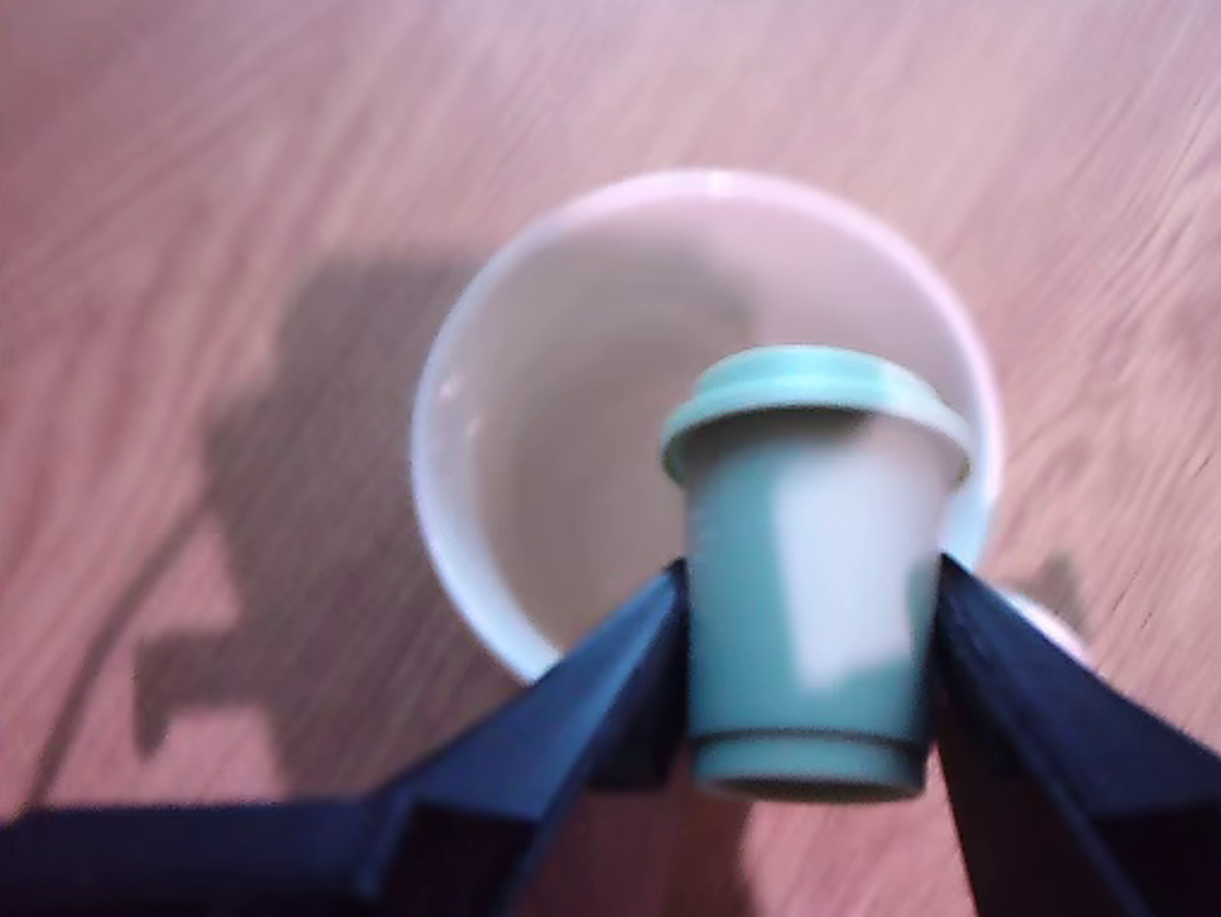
At full length, the teal cup measures close to four centimetres.
Comparing how far the round glossy mug and the teal cup are from the camera, the nearer is the teal cup.
